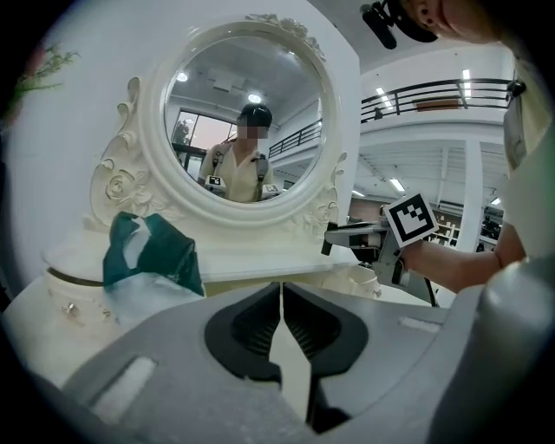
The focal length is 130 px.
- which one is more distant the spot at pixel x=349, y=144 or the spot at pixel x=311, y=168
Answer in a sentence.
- Of the two, the spot at pixel x=349, y=144 and the spot at pixel x=311, y=168, the farther is the spot at pixel x=349, y=144.
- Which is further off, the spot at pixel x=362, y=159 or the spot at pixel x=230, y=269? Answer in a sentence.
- For the spot at pixel x=362, y=159 versus the spot at pixel x=230, y=269, the deeper object is the spot at pixel x=362, y=159.
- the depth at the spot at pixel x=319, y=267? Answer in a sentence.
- The spot at pixel x=319, y=267 appears at a camera distance of 26.5cm.
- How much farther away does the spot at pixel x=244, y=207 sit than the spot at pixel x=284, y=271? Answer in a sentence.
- From the camera, the spot at pixel x=244, y=207 is more distant than the spot at pixel x=284, y=271 by 4.7cm.
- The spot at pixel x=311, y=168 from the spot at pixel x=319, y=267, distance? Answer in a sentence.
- Between the spot at pixel x=311, y=168 and the spot at pixel x=319, y=267, the distance is 28.2cm.
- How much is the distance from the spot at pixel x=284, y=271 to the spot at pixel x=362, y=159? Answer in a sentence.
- The segment joining the spot at pixel x=284, y=271 and the spot at pixel x=362, y=159 has a length of 387.6cm.
